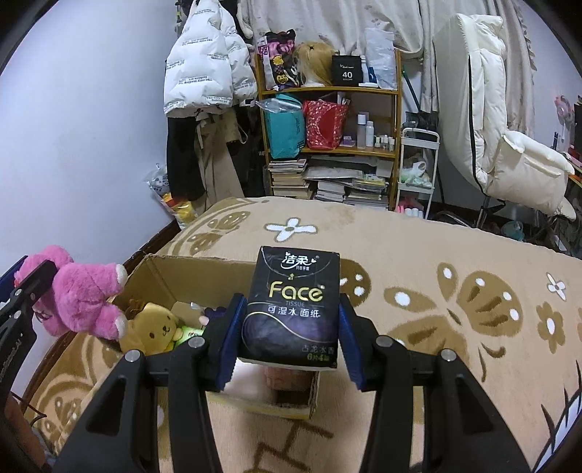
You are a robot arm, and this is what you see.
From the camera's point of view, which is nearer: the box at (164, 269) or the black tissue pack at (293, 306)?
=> The black tissue pack, I think.
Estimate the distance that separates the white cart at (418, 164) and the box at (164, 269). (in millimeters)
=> The distance is about 1155 mm.
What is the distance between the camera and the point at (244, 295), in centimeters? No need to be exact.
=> About 28 cm from the camera.
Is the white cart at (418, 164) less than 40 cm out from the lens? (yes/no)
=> No
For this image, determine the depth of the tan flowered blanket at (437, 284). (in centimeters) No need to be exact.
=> Around 33 cm.
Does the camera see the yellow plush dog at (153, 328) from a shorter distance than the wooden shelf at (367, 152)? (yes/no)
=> Yes
